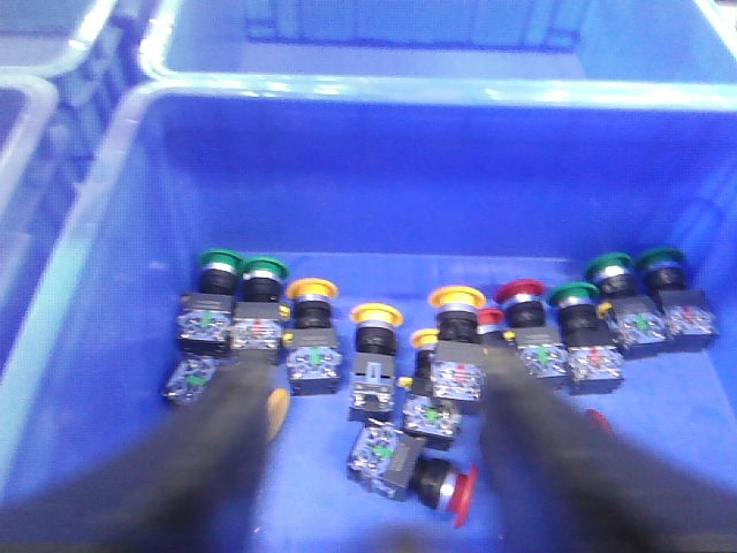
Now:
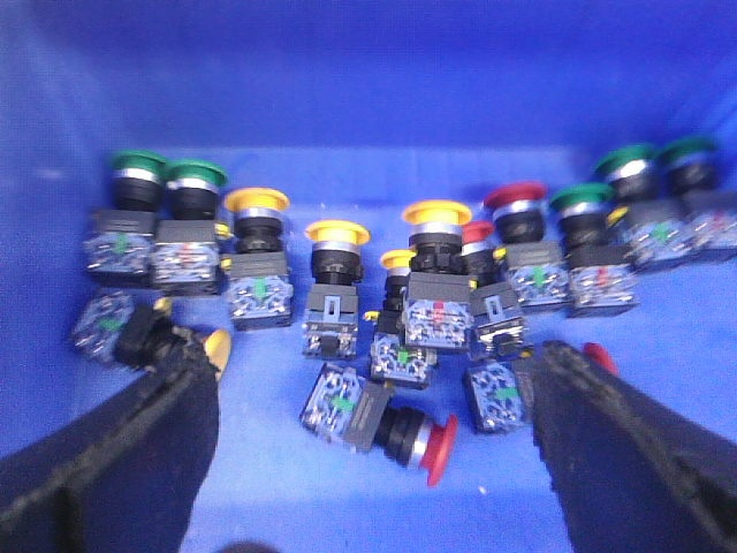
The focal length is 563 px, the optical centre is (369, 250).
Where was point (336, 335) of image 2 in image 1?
[377, 395]
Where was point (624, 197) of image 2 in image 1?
[610, 293]
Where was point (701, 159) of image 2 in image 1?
[671, 265]
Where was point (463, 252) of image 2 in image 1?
[479, 331]
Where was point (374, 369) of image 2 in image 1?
[408, 425]
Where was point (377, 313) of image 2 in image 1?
[409, 379]
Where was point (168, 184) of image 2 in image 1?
[243, 276]
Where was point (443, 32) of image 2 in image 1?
[460, 164]
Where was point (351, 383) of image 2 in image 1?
[389, 434]
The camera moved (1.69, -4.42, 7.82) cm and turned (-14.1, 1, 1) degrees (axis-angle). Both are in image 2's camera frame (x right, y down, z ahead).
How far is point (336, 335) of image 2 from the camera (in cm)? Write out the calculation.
Same point in image 1: (377, 395)
Lens distortion: small
Without the rotation = (377, 395) rotated by (14.1, -1, -1) degrees = (368, 253)
Shift in y = 253 - 335 = -82 px
Pixels from centre = 253 - 250 = 3 px
Depth = (focal length * move down - pixels from centre * move ahead) / shift = (563 * (-4.42) - 3 * 7.82) / (-82) = (-2488.46 - 23.46) / (-82) = -2511.92 / (-82) = 30.6 cm
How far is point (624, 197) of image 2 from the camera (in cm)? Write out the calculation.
Same point in image 1: (610, 293)
Lens distortion: small
Without the rotation = (610, 293) rotated by (14.1, -1, -1) degrees = (601, 149)
Shift in y = 149 - 197 = -48 px
Pixels from centre = 149 - 250 = -101 px
Depth = (focal length * move down - pixels from centre * move ahead) / shift = (563 * (-4.42) - (-101) * 7.82) / (-48) = (-2488.46 - (-789.82)) / (-48) = -1698.64 / (-48) = 35.4 cm
